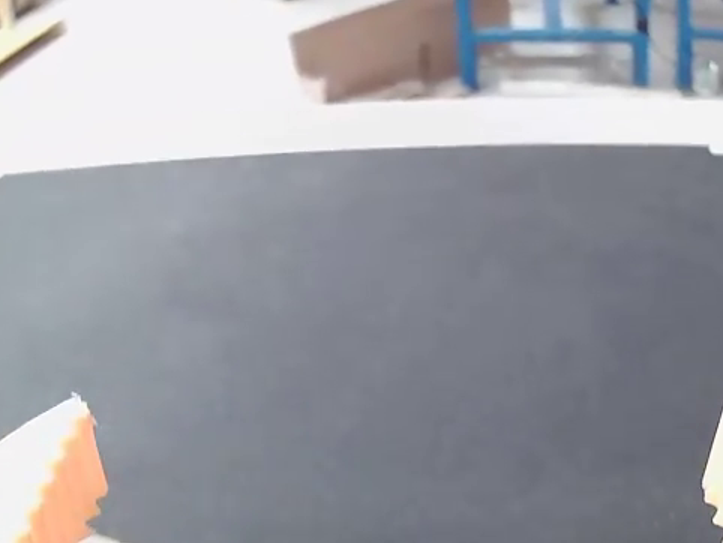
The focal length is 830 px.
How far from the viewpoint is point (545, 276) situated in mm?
687

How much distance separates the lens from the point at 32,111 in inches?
135.12

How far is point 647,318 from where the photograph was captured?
622 mm

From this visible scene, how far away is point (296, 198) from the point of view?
2.822ft

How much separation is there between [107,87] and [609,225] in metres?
3.21

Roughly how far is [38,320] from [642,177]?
62.2 cm

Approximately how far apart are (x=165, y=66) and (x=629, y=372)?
341.3cm

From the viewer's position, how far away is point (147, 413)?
23.59 inches

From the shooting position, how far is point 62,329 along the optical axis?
707mm

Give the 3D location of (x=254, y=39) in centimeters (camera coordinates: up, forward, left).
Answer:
(109.9, 375.0, 51.3)

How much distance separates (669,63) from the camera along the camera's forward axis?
9.860 feet

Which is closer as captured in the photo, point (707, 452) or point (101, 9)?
point (707, 452)

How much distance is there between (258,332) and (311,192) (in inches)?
9.44

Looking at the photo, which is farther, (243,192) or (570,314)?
(243,192)

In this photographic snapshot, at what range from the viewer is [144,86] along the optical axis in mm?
3433

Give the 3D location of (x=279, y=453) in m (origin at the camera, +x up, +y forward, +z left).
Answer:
(-0.123, 0.548, 0.056)

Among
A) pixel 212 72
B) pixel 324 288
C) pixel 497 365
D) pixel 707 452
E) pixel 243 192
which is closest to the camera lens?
pixel 707 452

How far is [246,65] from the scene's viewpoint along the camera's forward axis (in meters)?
3.44

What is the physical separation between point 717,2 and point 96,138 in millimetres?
3442

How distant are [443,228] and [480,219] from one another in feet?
0.12

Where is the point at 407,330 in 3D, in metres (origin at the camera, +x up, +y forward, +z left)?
(-0.046, 0.647, -0.036)

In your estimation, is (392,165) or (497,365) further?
(392,165)

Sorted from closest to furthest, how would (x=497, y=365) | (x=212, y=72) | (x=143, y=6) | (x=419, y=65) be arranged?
1. (x=497, y=365)
2. (x=419, y=65)
3. (x=212, y=72)
4. (x=143, y=6)
